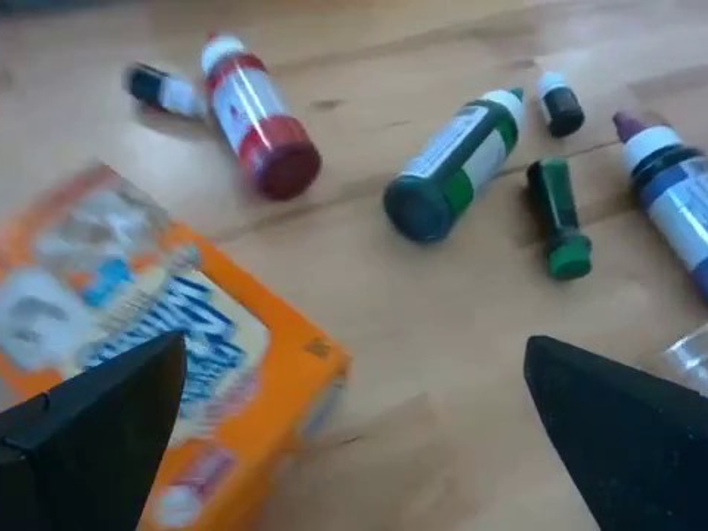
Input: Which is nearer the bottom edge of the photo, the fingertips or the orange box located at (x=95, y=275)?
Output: the fingertips
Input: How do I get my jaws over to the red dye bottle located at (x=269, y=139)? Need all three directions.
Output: left by 3.0 centimetres, up by 3.7 centimetres, forward by 12.2 centimetres
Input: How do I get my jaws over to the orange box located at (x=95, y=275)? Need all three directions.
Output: left by 8.1 centimetres, up by 0.2 centimetres, forward by 4.6 centimetres
